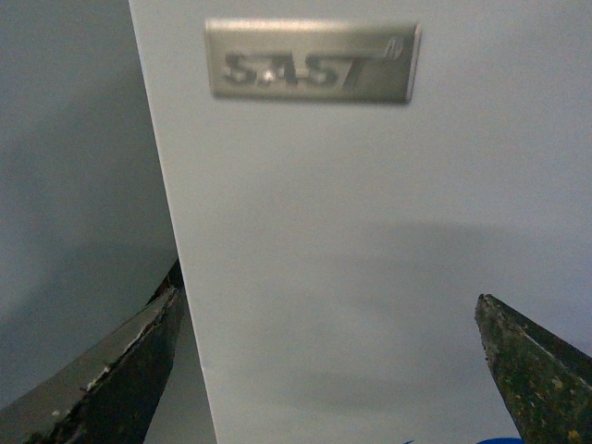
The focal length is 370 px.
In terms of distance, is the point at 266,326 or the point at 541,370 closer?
the point at 541,370

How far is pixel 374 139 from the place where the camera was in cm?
15.8

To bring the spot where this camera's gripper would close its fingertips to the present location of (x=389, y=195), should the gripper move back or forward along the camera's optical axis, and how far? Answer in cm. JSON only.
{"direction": "forward", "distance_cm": 6.8}

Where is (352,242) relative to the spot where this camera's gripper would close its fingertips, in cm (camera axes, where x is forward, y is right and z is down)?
(8.2, 1.9, -1.4)

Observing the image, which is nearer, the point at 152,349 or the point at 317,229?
the point at 152,349

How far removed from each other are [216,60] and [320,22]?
4.4 cm

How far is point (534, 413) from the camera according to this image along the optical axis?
80mm

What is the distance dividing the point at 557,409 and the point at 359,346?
14.3 centimetres

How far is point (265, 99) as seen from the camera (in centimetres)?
15.5

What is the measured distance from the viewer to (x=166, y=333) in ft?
0.293

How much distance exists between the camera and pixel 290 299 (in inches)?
8.09

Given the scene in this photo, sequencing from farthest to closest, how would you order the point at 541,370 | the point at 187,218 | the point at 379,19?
1. the point at 187,218
2. the point at 379,19
3. the point at 541,370

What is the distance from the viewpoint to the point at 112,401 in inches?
2.72

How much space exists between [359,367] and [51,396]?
18.5 cm

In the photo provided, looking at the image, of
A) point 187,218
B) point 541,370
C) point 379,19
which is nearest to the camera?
point 541,370

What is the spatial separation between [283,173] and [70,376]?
120 millimetres

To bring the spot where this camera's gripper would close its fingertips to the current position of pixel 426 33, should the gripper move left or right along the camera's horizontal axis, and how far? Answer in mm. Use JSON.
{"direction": "right", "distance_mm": 40}

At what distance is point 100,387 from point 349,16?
140 millimetres

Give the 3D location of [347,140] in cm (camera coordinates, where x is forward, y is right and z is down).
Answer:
(15.9, 2.2, -3.8)

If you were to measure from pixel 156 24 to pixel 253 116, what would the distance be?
51mm

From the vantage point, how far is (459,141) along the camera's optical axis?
0.508 feet

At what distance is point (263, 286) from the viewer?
20.4cm

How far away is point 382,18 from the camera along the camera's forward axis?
13.6 cm

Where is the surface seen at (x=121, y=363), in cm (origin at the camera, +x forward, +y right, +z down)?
(7.1, -3.4, 2.6)

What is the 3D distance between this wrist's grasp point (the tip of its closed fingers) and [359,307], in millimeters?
105

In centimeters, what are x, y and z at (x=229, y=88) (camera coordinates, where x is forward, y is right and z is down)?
(15.4, -2.8, -5.8)

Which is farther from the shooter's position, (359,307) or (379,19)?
(359,307)
